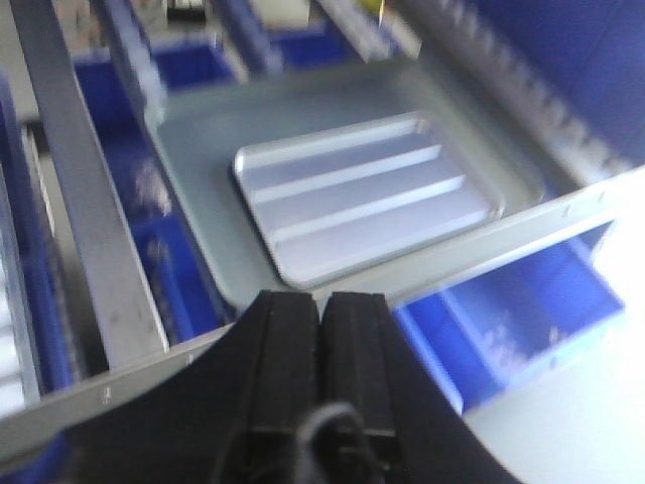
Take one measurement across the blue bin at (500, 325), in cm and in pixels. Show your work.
Actual span ≈ 35.6 cm
Edge pixels: (437, 356), (601, 277)
Span in pixels = √((601 - 437)² + (356 - 277)²) = 182 px
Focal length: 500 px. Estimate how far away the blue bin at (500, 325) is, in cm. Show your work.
Distance = focal length · actual span / span in pixels = 500 · 35.6 / 182 = 97.8 cm
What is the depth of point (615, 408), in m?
1.12
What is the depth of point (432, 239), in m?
0.47
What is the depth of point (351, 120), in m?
0.57
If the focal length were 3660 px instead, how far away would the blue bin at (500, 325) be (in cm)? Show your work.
Distance = focal length · actual span / span in pixels = 3660 · 35.6 / 182 = 715.9 cm
